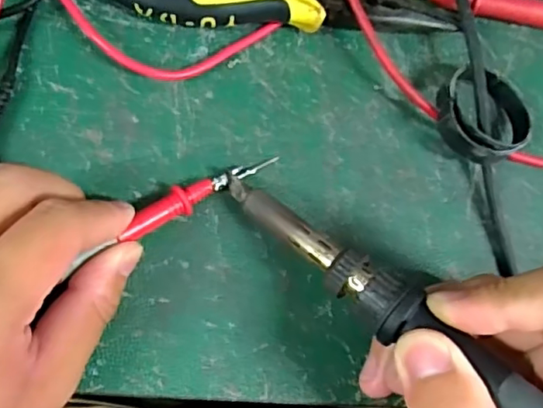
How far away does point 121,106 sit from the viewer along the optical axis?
0.787 feet

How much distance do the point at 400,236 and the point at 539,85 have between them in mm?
100

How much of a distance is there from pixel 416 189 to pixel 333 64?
0.218 ft

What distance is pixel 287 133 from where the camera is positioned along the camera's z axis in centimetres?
25.3

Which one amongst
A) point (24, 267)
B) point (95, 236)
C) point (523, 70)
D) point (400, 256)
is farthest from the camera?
point (523, 70)

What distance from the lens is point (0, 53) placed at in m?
0.234

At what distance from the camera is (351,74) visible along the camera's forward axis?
0.264 meters

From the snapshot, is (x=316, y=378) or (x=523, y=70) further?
(x=523, y=70)

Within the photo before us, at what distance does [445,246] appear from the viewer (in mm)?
261

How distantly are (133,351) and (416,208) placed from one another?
0.447ft

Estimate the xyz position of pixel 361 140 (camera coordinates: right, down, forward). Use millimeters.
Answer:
(39, -28, 260)

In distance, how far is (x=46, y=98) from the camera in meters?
0.235

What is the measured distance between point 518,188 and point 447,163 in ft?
0.111

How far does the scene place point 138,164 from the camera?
0.237m

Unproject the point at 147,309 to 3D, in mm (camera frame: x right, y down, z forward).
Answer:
(-50, 43, 229)

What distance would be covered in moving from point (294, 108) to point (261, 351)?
10.5 cm

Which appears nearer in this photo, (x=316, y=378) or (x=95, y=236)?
(x=95, y=236)

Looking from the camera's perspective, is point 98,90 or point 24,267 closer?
point 24,267

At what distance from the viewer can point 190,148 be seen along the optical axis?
0.243 metres

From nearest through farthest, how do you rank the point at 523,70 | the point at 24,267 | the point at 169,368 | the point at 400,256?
1. the point at 24,267
2. the point at 169,368
3. the point at 400,256
4. the point at 523,70

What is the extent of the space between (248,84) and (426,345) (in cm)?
13.1

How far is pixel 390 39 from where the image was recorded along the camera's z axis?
27.0 centimetres

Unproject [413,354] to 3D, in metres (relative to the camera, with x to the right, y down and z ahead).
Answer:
(0.045, 0.048, 0.188)
